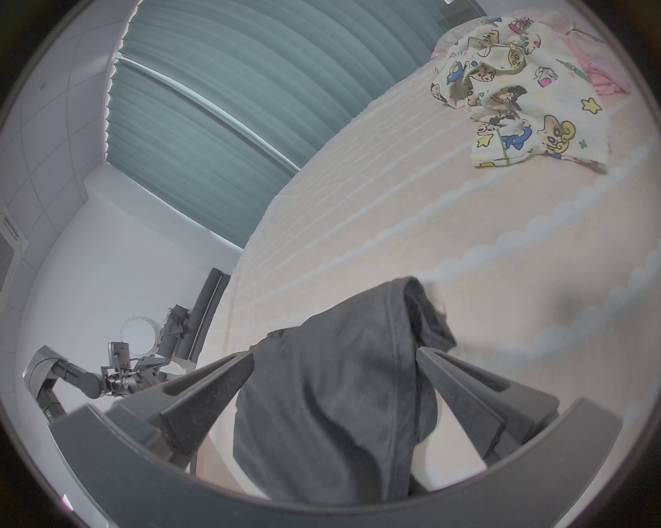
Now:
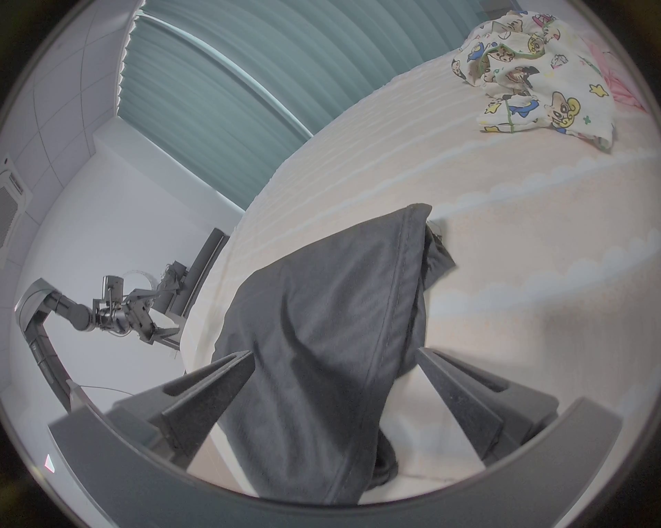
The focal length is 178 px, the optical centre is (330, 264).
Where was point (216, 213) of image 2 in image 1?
[213, 253]
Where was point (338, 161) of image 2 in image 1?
[332, 202]
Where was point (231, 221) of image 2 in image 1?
[229, 261]
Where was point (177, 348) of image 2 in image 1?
hidden
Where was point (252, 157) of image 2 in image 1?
[243, 196]
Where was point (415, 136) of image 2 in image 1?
[408, 176]
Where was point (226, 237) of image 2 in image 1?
[226, 277]
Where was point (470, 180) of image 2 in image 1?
[475, 231]
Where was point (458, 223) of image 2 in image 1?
[468, 283]
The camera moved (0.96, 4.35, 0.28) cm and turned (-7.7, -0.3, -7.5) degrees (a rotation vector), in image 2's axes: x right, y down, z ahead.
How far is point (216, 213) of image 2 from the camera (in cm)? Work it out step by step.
Same point in image 1: (213, 253)
Lens distortion: too large to triangulate
Depth ≈ 212.6 cm
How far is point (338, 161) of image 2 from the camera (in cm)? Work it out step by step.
Same point in image 1: (332, 202)
Lens distortion: too large to triangulate
Depth ≈ 36.8 cm
